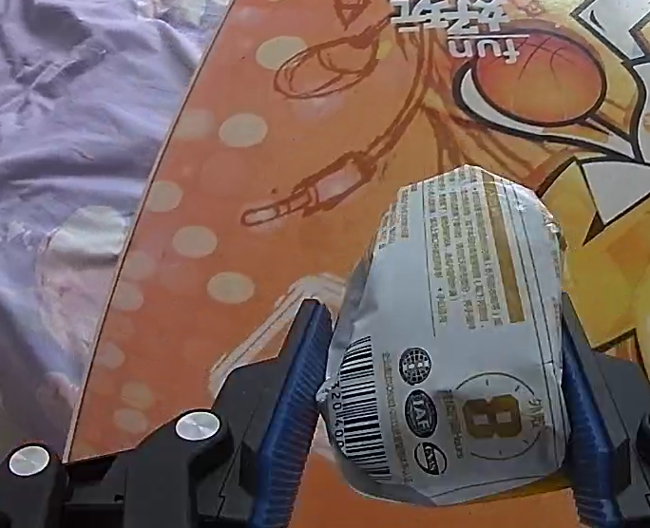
> hey which is further back, the surface at <343, 365> or the surface at <329, 267>
That would be the surface at <329, 267>.
> Which is nearer to the camera, would you say: the surface at <255, 99> or the surface at <649, 404>?
It looks like the surface at <649, 404> is nearer.
> What depth would a depth sensor at the camera report for the surface at <552, 369>?
3.5 inches or so.
> Identify whichever of the surface at <182, 54> and the surface at <290, 268> lies farther from the camera.
Farther: the surface at <182, 54>
> How far is it from the surface at <552, 369> over to the surface at <649, 404>?
About 0.7 inches.
